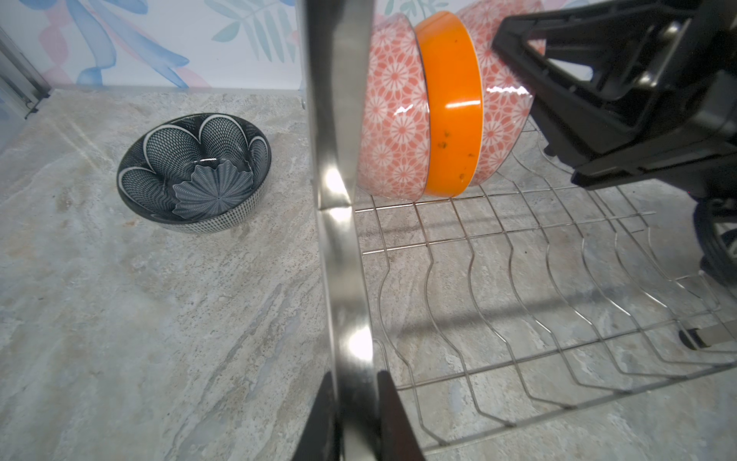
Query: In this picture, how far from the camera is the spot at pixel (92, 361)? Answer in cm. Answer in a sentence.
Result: From the viewpoint of this photo, the spot at pixel (92, 361) is 18.6 cm away.
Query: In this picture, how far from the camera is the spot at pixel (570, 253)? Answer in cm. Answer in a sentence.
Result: From the viewpoint of this photo, the spot at pixel (570, 253) is 26.9 cm away.
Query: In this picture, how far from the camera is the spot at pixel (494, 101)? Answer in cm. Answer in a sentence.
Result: From the viewpoint of this photo, the spot at pixel (494, 101) is 15.1 cm away.
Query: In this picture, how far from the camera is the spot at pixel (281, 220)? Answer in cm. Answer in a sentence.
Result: From the viewpoint of this photo, the spot at pixel (281, 220) is 25.9 cm away.
